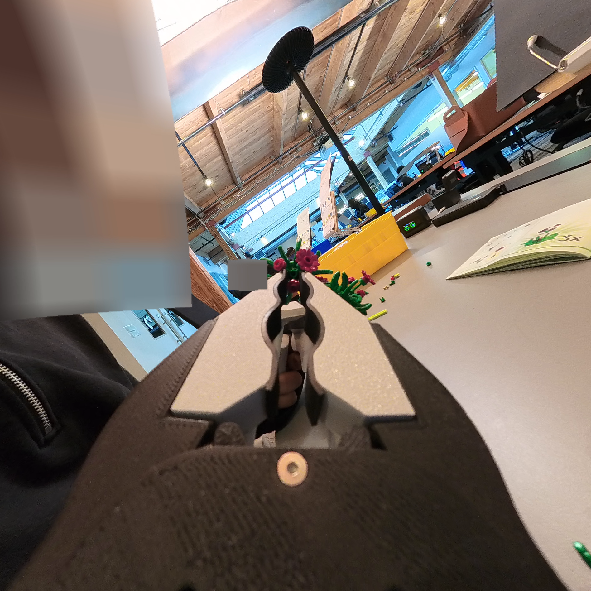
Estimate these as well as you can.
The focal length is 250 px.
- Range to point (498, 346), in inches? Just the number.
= 7.2
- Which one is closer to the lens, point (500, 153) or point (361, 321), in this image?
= point (361, 321)
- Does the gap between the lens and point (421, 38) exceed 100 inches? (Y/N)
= Y
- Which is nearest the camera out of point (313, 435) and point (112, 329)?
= point (313, 435)
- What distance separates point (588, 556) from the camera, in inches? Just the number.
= 3.1
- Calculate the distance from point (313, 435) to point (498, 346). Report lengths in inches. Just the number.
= 6.4
